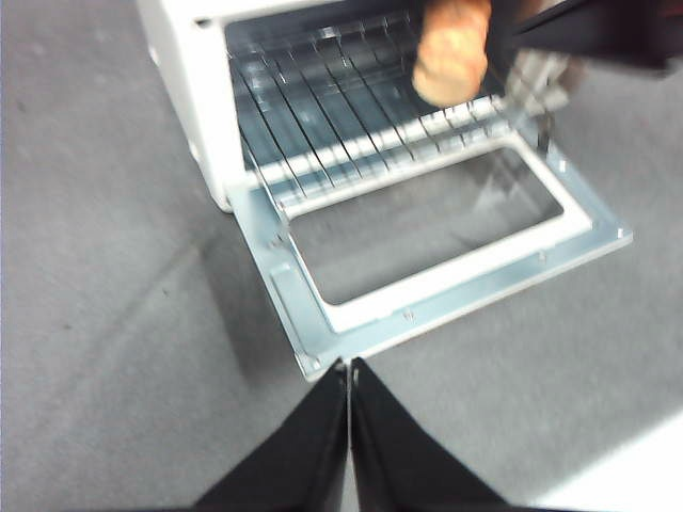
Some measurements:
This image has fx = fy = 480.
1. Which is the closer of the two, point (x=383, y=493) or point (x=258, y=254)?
Point (x=383, y=493).
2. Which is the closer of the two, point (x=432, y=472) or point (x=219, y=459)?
Point (x=432, y=472).
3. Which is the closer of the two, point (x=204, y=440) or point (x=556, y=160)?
Point (x=204, y=440).
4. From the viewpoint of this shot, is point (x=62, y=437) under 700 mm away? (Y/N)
Y.
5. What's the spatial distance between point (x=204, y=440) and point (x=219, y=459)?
17 mm.
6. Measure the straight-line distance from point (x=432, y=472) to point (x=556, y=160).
438 mm.
